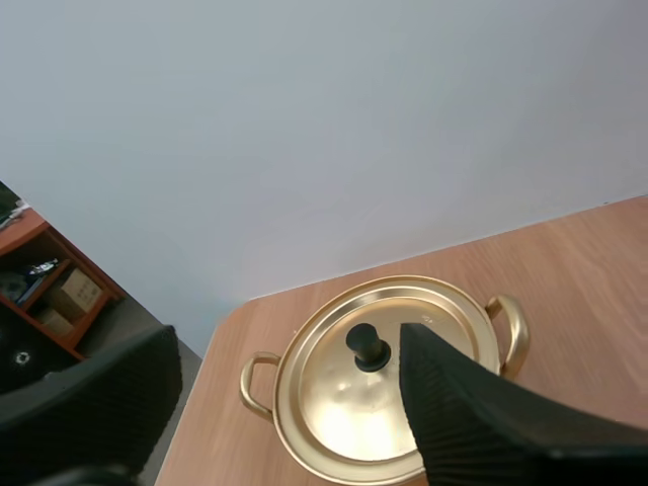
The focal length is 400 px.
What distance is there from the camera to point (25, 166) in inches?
16.25

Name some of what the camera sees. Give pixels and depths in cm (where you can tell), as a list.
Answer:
- gold pot (510, 329)
- lid (334, 395): 28.0 cm
- black knob (369, 344): 26.7 cm

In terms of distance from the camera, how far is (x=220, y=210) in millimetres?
446

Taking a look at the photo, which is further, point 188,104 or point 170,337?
point 188,104

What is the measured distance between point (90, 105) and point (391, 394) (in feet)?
1.21

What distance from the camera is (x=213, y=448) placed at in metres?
0.38

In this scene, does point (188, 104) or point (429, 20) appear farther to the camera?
point (188, 104)

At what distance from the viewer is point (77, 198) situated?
1.444ft

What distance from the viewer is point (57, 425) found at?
0.07 meters

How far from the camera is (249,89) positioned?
35.3 cm

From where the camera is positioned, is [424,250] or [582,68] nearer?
[582,68]

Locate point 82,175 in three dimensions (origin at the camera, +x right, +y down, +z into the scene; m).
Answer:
(-0.267, -0.072, 0.420)

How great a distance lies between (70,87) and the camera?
1.167 feet

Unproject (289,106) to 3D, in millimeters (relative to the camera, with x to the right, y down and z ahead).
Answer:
(-39, -125, 362)

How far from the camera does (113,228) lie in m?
0.47

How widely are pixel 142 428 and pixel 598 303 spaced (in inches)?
13.91

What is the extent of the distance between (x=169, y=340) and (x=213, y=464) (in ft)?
1.05

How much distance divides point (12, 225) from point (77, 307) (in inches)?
19.66
